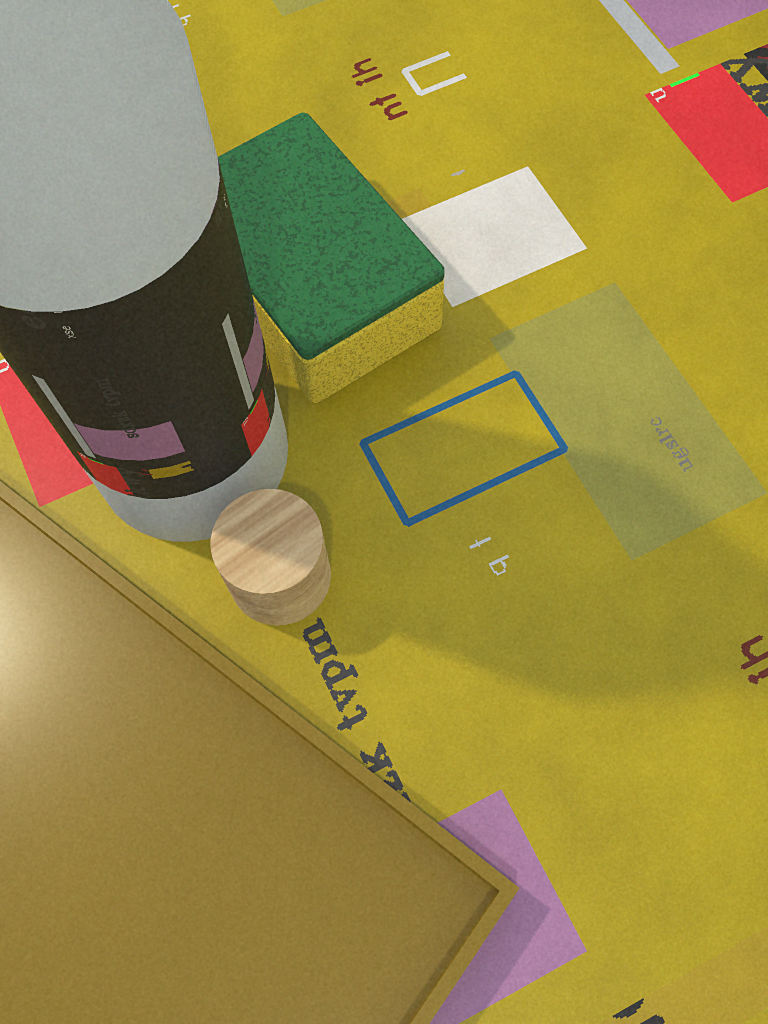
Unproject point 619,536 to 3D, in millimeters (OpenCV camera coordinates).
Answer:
(89, 9, 368)

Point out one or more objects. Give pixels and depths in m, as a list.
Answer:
- cylinder [272, 556]: 0.330 m

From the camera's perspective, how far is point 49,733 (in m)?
0.342

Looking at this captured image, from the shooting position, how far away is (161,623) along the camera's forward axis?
34.5cm

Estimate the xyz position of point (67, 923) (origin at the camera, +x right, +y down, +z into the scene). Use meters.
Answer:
(-0.102, 0.133, 0.317)

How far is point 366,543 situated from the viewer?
14.57 inches

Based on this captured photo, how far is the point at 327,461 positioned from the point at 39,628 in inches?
4.87

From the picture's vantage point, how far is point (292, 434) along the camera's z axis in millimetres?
389

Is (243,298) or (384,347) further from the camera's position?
(384,347)

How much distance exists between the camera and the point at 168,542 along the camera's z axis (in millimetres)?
372

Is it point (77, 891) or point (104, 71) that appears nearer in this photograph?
point (104, 71)

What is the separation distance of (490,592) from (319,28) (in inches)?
11.71

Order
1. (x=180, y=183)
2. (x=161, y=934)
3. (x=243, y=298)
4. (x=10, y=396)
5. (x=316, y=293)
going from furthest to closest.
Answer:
(x=10, y=396) > (x=316, y=293) > (x=161, y=934) > (x=243, y=298) > (x=180, y=183)

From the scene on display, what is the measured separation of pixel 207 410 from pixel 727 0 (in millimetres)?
359

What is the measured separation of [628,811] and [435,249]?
0.241 m

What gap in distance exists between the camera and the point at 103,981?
0.310 meters

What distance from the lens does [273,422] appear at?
1.150ft

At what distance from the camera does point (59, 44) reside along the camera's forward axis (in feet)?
0.611
